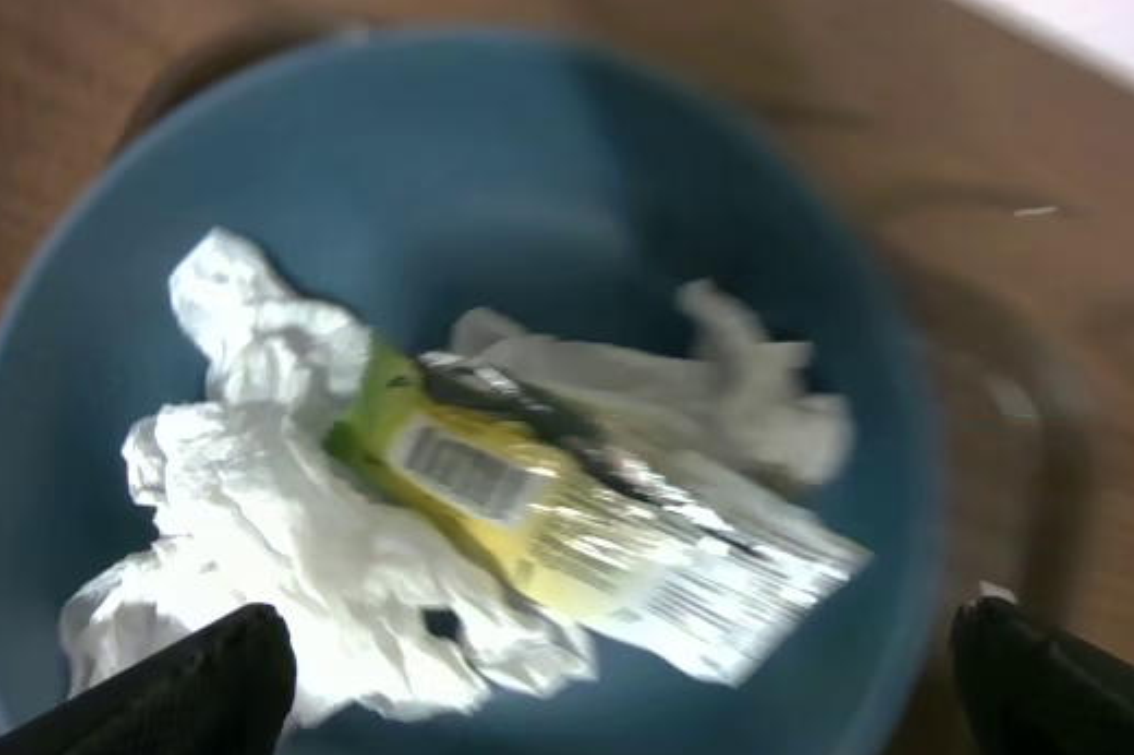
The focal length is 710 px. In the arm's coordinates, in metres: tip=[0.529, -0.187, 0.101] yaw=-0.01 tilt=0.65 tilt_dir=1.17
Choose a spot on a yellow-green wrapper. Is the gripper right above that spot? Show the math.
Yellow-green wrapper: pixel (550, 498)
Spot straight below the gripper: (530, 579)
Offset right in the picture: about 0.002 m
Offset up in the picture: about 0.018 m
Picture right, in the arm's axes = (cos(yaw), sin(yaw)) = (cos(-0.01), sin(-0.01)) = (1.000, -0.010)
Picture up, in the arm's axes = (-sin(yaw), cos(yaw)) = (0.010, 1.000)
Move = offset right * picture right + offset up * picture up = 0.002 * (1.000, -0.010) + 0.018 * (0.010, 1.000) = (0.002, 0.018) m
Goal = tip + move = (0.529, -0.187) + (0.002, 0.018) = (0.531, -0.169) m
Length of the move = sqrt(0.002^2 + 0.018^2) = 0.018 m
Lined up (within 0.02 m)? 0.018 < 0.02, so yes
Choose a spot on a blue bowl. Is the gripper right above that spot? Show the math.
Blue bowl: pixel (831, 282)
Spot straight below the gripper: (530, 579)
Offset right in the picture: about 0.070 m
Offset up in the picture: about 0.072 m
Picture right, in the arm's axes = (cos(yaw), sin(yaw)) = (cos(-0.01), sin(-0.01)) = (1.000, -0.010)
Picture up, in the arm's axes = (-sin(yaw), cos(yaw)) = (0.010, 1.000)
Move = offset right * picture right + offset up * picture up = 0.070 * (1.000, -0.010) + 0.072 * (0.010, 1.000) = (0.071, 0.071) m
Goal = tip + move = (0.529, -0.187) + (0.071, 0.071) = (0.600, -0.116) m
Length of the move = sqrt(0.071^2 + 0.071^2) = 0.100 m
Lined up (within 0.02 m)? 0.100 >= 0.02, so no
